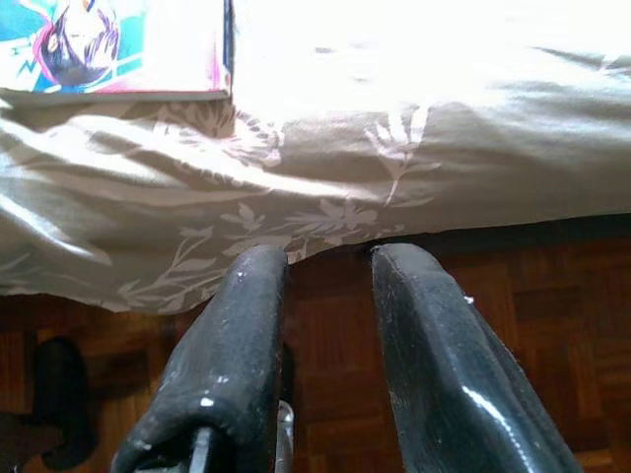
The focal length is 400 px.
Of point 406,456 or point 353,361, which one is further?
point 353,361

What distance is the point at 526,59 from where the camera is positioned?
287 millimetres

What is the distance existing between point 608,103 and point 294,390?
0.598m

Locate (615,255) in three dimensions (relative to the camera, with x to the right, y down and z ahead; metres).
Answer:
(0.643, 0.047, 0.829)

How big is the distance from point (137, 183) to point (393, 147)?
188mm

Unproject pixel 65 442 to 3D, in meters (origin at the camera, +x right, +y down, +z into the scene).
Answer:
(-0.406, 0.344, 0.646)

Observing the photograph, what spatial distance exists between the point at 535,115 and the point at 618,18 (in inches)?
3.62

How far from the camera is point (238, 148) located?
0.282 m

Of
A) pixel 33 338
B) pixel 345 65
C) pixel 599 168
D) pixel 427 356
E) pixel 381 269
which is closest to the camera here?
pixel 427 356

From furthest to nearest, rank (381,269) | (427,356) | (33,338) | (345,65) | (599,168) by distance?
(33,338), (599,168), (345,65), (381,269), (427,356)

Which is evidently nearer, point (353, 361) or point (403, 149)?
point (403, 149)

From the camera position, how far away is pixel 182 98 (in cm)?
26.9

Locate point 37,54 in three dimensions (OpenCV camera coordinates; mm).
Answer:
(-182, -119, 260)

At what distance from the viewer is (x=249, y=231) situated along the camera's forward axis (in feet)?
1.081

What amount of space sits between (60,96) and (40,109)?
0.053 feet

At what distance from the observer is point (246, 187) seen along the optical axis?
0.296m

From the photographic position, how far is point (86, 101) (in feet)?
0.869

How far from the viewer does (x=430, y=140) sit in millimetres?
297

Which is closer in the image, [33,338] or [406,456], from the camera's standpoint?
[406,456]

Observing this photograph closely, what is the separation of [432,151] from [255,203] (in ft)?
0.466

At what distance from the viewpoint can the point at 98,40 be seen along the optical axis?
0.265 meters

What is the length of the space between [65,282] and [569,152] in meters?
0.442

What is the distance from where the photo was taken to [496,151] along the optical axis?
1.007 ft
